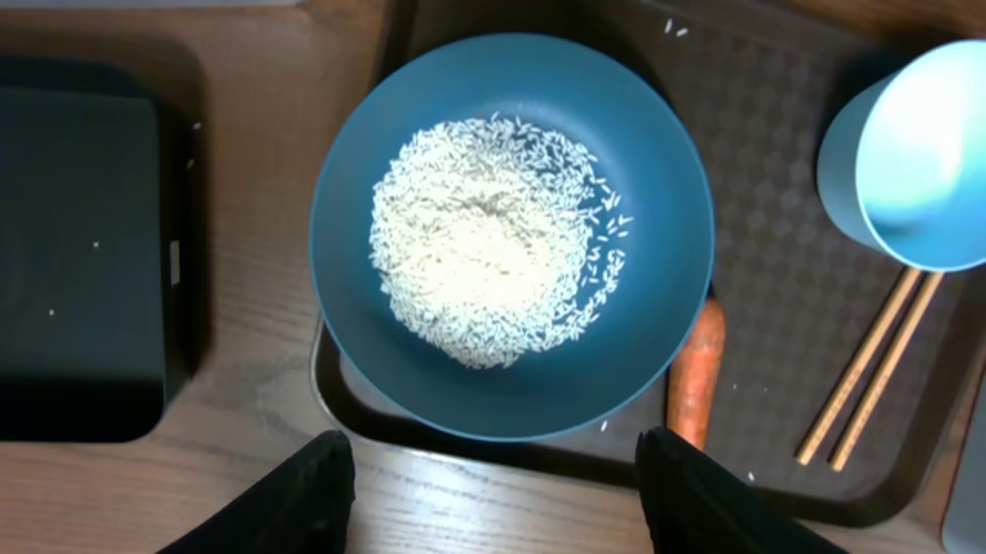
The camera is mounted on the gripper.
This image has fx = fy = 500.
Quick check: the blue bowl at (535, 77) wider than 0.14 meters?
yes
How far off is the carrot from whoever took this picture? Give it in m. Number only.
0.292
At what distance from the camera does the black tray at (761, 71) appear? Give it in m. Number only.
0.292
